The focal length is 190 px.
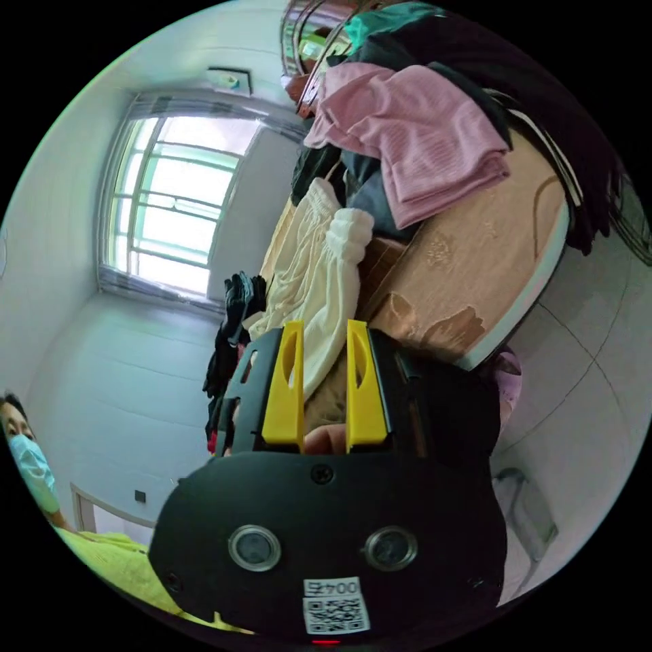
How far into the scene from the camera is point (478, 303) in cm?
22.7

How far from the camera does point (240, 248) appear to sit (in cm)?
244.9

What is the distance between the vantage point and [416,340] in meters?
0.270

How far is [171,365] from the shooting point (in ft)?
6.781

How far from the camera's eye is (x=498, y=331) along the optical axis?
0.259 meters

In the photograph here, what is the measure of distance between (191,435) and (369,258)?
2.442 m

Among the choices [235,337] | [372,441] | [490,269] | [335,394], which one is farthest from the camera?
[235,337]

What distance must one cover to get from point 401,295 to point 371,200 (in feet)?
0.576

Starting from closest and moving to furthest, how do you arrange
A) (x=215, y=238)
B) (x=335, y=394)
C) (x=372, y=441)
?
(x=372, y=441) < (x=335, y=394) < (x=215, y=238)

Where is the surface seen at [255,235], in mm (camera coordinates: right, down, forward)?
(-1024, -1377, 2374)

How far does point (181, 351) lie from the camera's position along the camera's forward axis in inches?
89.95

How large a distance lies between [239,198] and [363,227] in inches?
107.76

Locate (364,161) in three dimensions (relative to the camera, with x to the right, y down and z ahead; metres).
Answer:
(0.066, -0.317, 0.267)

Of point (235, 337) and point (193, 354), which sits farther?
point (193, 354)

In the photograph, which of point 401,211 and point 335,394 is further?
point 335,394

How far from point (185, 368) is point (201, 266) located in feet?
5.207

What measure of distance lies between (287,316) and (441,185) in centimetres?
47.6

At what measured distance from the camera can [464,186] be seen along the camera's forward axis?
144mm

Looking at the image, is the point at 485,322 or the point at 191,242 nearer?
the point at 485,322

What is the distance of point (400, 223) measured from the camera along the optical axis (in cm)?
21.6

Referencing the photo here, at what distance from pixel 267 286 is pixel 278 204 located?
1.677 meters

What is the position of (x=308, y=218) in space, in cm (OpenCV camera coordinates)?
(-5.7, -32.4, 48.1)

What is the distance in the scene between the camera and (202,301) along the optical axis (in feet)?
9.052
